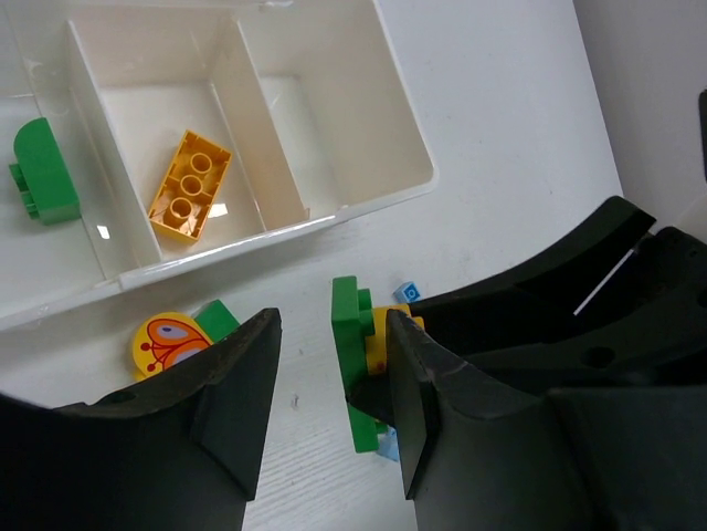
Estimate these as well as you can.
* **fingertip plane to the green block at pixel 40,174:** 0.09 metres
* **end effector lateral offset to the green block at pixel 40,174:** 0.15 metres left
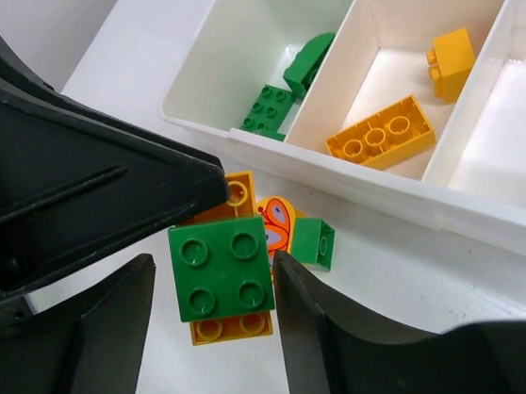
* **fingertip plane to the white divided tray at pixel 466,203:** 0.02 metres
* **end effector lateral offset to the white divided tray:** 0.10 metres right
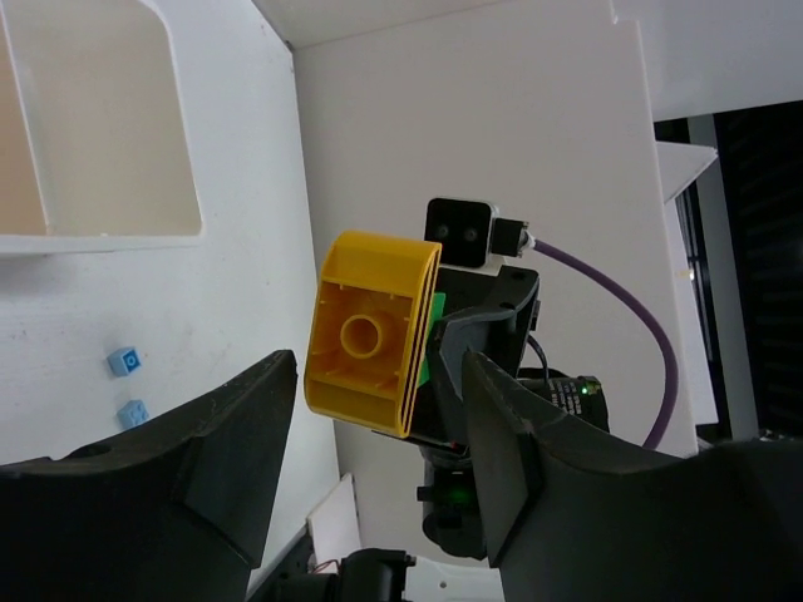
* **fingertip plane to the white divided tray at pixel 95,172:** 0.18 metres
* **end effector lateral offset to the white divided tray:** 0.19 metres left
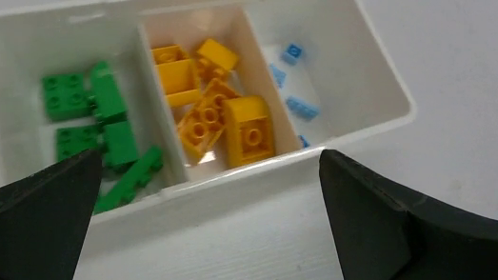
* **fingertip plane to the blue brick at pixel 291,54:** 0.20 metres
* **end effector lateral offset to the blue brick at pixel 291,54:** 0.07 metres right
